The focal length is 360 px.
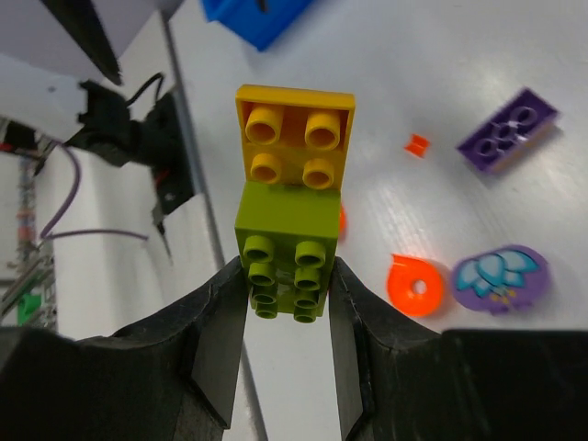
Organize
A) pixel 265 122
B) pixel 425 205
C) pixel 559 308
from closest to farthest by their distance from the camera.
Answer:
pixel 265 122
pixel 559 308
pixel 425 205

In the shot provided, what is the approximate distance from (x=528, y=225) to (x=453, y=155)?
0.266 feet

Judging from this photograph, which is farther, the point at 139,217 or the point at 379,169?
the point at 139,217

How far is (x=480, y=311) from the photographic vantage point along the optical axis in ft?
0.909

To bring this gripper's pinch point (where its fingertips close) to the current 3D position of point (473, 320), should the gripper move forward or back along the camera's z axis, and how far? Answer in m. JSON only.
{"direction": "forward", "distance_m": 0.130}

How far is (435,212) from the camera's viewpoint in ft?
1.012

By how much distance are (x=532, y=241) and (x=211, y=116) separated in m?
0.429

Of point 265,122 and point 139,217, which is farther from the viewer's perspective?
point 139,217

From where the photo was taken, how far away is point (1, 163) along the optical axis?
2047 mm

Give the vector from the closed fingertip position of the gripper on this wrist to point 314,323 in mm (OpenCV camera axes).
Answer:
(19, 88, 218)

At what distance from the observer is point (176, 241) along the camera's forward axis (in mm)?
523

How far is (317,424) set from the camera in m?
0.350

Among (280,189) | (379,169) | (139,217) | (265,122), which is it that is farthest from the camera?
(139,217)

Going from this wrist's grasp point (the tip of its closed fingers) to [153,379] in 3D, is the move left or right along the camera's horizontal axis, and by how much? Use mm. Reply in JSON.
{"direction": "left", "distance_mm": 17}

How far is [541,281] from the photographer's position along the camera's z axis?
0.758 feet

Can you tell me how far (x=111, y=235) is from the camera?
2.196 ft

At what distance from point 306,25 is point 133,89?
39.7 cm

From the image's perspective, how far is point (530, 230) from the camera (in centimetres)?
26.4

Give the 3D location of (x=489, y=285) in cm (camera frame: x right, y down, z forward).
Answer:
(13.0, 4.6, 24.9)

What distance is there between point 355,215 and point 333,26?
22.0 centimetres

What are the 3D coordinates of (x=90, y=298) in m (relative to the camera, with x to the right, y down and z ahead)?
(-0.403, 0.152, 0.684)

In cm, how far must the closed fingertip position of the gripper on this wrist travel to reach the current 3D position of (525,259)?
17.8

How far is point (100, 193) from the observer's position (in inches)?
28.33

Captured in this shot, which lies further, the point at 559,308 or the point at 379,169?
the point at 379,169

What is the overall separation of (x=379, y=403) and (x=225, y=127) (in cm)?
48.1

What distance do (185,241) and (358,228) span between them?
0.272 m

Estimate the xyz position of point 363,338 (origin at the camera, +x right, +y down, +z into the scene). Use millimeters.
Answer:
(12, 23, 68)
